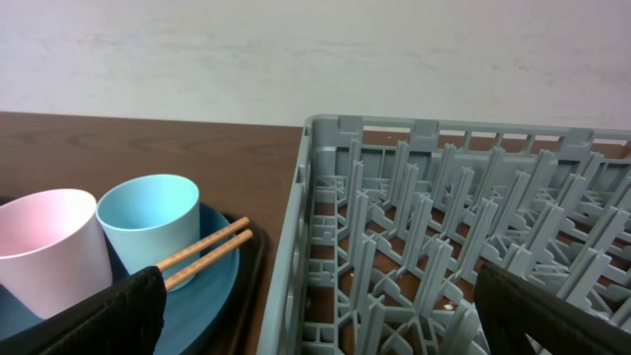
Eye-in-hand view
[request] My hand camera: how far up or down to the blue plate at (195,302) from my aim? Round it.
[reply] Down: 0.14 m
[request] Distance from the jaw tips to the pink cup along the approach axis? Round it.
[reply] Around 0.10 m
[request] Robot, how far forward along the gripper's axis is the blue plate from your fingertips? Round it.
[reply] Around 0.13 m
